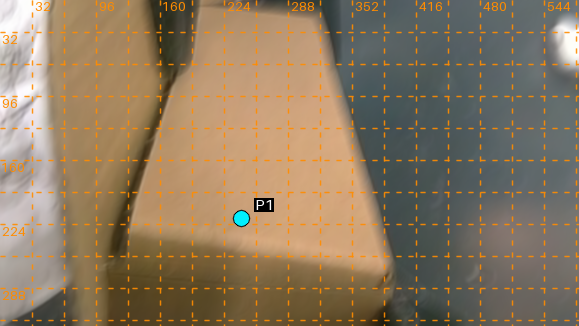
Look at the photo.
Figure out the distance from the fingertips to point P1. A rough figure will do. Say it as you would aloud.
four centimetres
